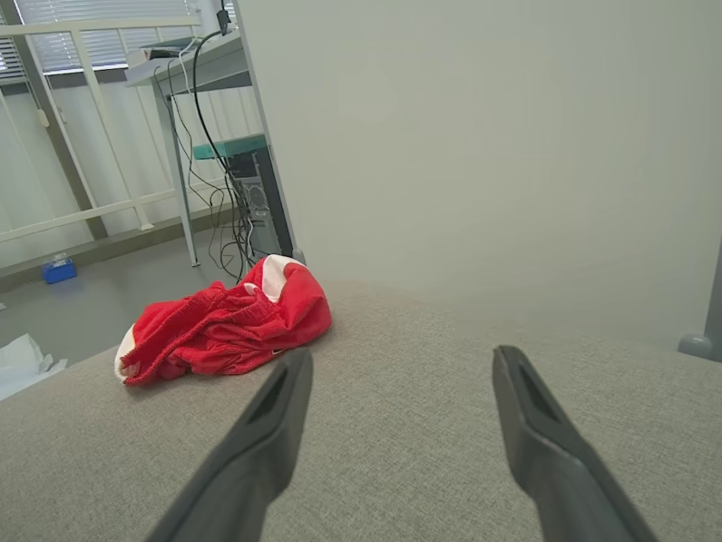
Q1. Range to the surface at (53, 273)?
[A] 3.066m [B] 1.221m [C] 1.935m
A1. C

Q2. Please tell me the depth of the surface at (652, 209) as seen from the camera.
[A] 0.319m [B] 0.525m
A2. B

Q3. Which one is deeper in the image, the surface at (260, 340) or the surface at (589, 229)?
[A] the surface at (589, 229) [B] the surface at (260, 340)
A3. A

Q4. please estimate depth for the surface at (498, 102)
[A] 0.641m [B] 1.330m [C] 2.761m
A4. A

